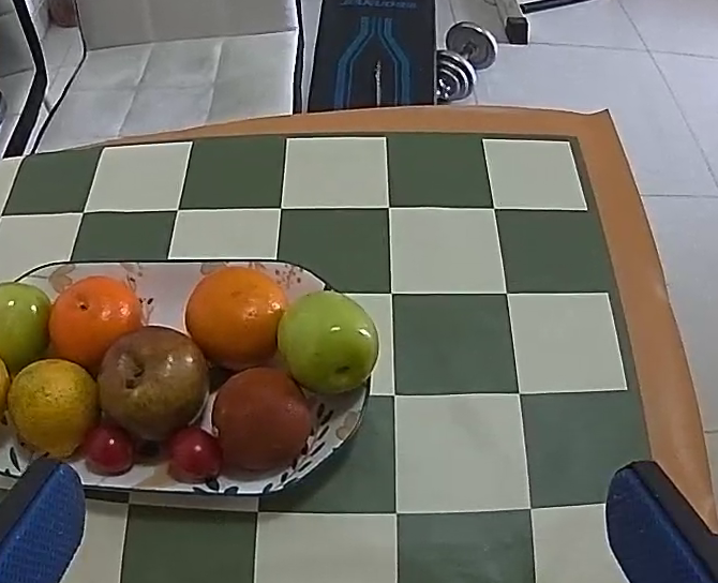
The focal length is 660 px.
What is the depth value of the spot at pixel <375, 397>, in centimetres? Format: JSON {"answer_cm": 40.9}
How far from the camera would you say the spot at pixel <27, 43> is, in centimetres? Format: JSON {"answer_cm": 104.7}
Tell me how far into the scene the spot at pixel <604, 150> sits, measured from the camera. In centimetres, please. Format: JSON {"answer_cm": 52.4}
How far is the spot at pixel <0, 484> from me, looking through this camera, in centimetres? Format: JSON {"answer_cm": 37.2}
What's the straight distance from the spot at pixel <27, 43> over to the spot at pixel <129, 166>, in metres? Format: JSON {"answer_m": 0.762}
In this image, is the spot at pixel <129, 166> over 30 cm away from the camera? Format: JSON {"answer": true}
